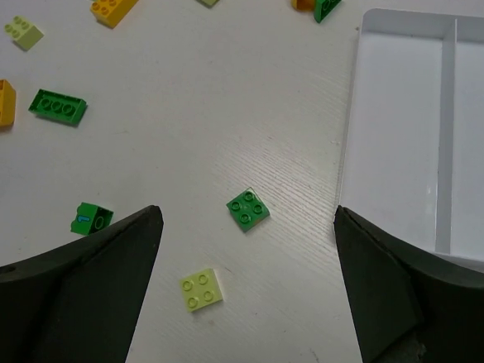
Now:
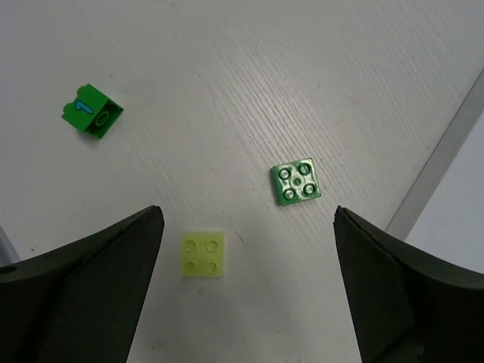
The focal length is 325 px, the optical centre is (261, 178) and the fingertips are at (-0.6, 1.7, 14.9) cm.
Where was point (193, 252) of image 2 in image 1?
[191, 290]
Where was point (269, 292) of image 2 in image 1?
[264, 301]
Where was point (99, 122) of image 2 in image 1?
[98, 226]
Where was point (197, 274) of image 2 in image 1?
[199, 305]
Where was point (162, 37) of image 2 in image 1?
[125, 153]
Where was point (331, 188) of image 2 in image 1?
[279, 203]
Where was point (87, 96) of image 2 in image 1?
[83, 210]
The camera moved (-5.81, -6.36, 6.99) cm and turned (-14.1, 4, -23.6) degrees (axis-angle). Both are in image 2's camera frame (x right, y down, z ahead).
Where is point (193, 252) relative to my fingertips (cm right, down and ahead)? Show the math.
Match in image 1: (191, 290)
Lens distortion: small
Corrected for the turn = (191, 290) rotated by (14.1, -4, 23.6) degrees = (148, 169)
Shift in y = 169 - 252 = -83 px
Pixels from centre = 169 - 178 = -9 px
Depth = (focal length · move down - pixels from centre · move ahead) / shift = (325 · (-6.36) - (-9) · 6.99) / (-83) = (-2067 - (-62.91)) / (-83) = -2004.09 / (-83) = 24.1 cm
Right of the camera = (x - centre x) · depth / focal length = (193 - 261) · 24.1 / 325 = -5.0 cm
Down from the camera = (y - centre y) · depth / focal length = (252 - 178) · 24.1 / 325 = 5.5 cm
From the fingertips = (right, down, depth) - fingertips = (-5.0, 5.5, 24.1) - (-0.6, 1.7, 14.9) = (-4.4, 3.8, 9.2) cm
Between the fingers? no
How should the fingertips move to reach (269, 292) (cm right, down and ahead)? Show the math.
Match in image 1: (264, 301)
Lens distortion: small
Corrected for the turn = (264, 301) rotated by (14.1, -4, 23.6) degrees = (211, 205)
Shift in y = 205 - 292 = -87 px
Pixels from centre = 205 - 178 = 27 px
Depth = (focal length · move down - pixels from centre · move ahead) / shift = (325 · (-6.36) - 27 · 6.99) / (-87) = (-2067 - 188.73) / (-87) = -2255.73 / (-87) = 25.9 cm
Right of the camera = (x - centre x) · depth / focal length = (269 - 261) · 25.9 / 325 = 0.6 cm
Down from the camera = (y - centre y) · depth / focal length = (292 - 178) · 25.9 / 325 = 9.1 cm
From the fingertips = (right, down, depth) - fingertips = (0.6, 9.1, 25.9) - (-0.6, 1.7, 14.9) = (1.2, 7.4, 11.0) cm
Between the fingers? no
